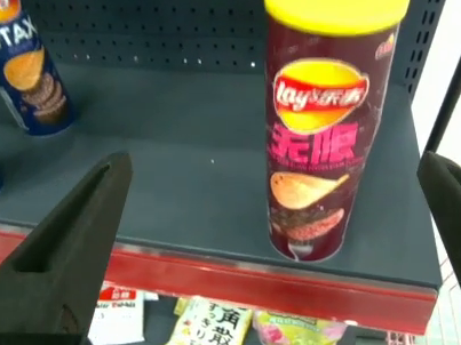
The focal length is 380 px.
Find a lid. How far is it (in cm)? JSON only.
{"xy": [335, 2], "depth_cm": 16.7}
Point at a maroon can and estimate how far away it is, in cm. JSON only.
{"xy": [328, 56], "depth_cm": 17.1}
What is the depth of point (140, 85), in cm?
52.4
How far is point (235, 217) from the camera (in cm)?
34.4
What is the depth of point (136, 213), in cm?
35.6
